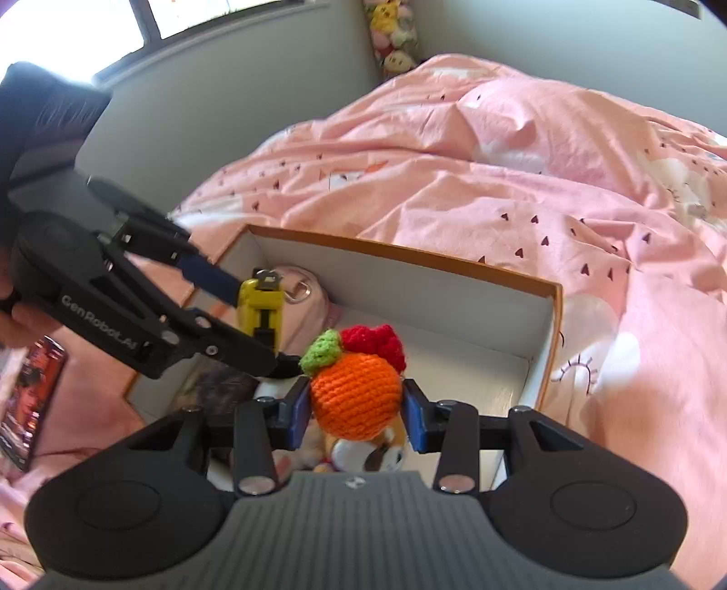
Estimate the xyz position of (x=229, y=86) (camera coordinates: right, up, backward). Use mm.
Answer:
(-563, 964, -1197)

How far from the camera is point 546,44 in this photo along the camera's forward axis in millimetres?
1140

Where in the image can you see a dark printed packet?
(32,400)

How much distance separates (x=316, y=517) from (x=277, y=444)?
0.051 metres

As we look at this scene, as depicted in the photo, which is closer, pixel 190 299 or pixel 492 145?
pixel 190 299

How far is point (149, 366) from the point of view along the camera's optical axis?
0.110 m

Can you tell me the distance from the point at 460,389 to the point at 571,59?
6.017 feet

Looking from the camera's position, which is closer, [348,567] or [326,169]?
[348,567]

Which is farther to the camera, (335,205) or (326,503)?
(335,205)

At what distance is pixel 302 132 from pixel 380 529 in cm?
72.9

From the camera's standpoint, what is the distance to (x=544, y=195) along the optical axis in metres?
0.413

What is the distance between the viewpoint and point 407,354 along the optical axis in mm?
328

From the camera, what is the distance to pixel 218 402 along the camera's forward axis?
279mm

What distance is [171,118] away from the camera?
42.50 inches

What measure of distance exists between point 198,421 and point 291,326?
0.233 m

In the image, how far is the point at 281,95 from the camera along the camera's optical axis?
4.596 ft

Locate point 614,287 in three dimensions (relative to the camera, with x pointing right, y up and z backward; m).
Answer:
(0.271, 0.019, -0.286)

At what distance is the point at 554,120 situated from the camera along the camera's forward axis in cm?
40.7
